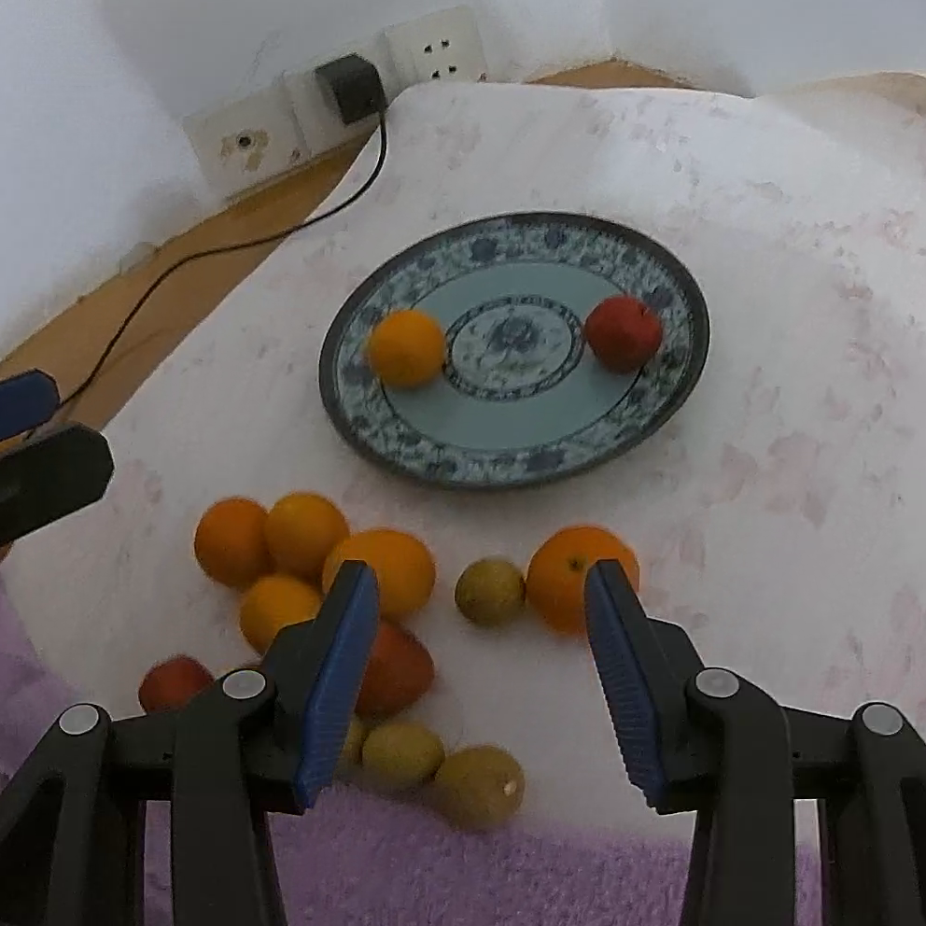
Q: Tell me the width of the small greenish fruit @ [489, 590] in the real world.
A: 23 millimeters.
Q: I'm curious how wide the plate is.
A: 175 millimeters.
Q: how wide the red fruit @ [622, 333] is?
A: 31 millimeters.
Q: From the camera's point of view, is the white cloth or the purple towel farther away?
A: The white cloth.
